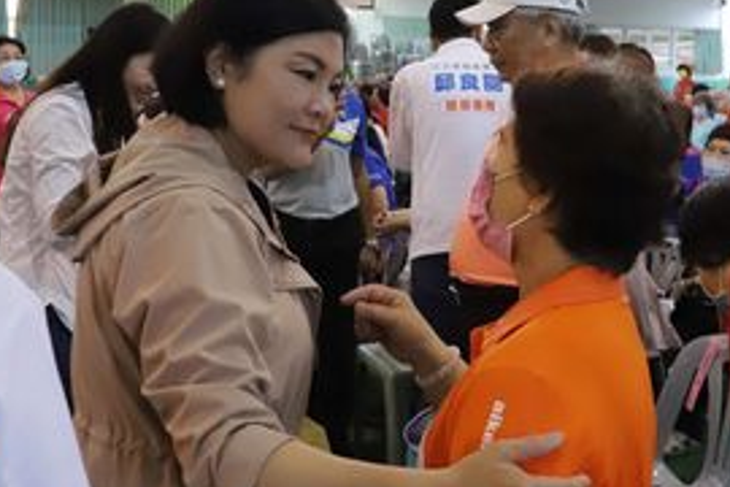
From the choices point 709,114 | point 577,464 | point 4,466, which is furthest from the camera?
point 709,114

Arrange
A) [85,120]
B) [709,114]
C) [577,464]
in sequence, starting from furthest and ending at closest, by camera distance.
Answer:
[709,114] → [85,120] → [577,464]

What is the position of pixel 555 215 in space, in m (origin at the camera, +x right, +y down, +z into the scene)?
(0.22, -0.03, 1.34)

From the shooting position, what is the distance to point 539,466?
1136 mm

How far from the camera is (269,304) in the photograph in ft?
3.99

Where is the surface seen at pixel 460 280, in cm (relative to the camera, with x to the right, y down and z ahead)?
(24, 9, 294)

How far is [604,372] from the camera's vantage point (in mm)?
1218

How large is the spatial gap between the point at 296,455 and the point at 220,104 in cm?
45

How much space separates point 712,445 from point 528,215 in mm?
1906

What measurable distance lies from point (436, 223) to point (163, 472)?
6.92ft

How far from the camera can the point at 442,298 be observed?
3251mm

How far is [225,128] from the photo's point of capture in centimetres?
135

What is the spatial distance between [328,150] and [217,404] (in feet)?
8.81

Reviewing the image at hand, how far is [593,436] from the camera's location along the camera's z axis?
3.86 ft

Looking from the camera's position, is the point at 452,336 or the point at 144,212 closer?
the point at 144,212

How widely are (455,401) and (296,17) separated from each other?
1.52ft

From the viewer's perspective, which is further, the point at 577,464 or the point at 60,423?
the point at 577,464

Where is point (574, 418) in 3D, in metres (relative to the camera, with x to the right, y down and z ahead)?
(0.21, 0.17, 1.17)

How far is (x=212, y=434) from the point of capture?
1.11m

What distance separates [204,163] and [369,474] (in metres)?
0.42

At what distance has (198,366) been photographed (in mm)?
1134

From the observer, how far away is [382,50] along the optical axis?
578 inches

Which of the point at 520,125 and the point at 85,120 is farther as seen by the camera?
the point at 85,120
